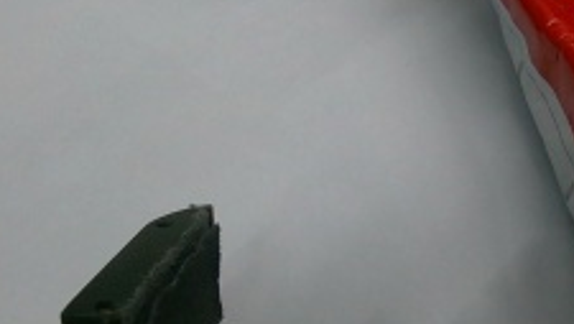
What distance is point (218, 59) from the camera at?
204 mm

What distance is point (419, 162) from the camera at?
157 mm

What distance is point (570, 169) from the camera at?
125 mm

